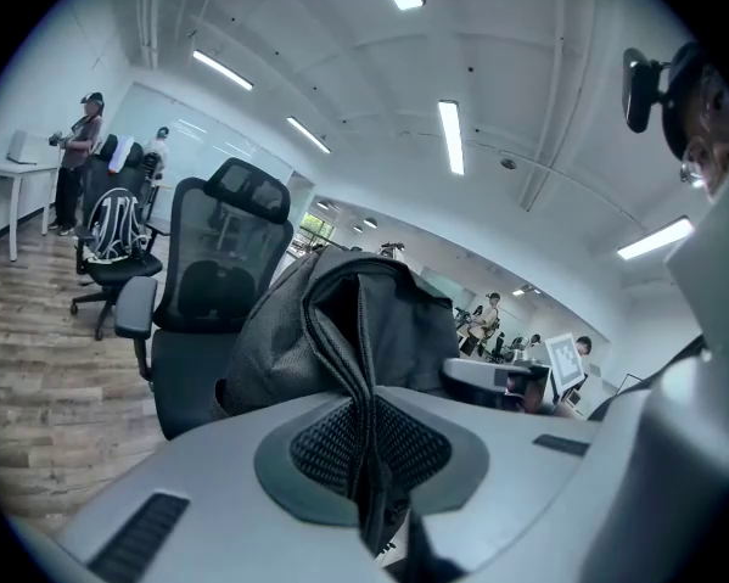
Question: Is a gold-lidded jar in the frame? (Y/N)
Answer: N

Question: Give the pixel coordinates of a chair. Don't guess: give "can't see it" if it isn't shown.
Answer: [214, 303]

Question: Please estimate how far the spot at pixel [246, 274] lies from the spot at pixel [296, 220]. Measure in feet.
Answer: 17.0

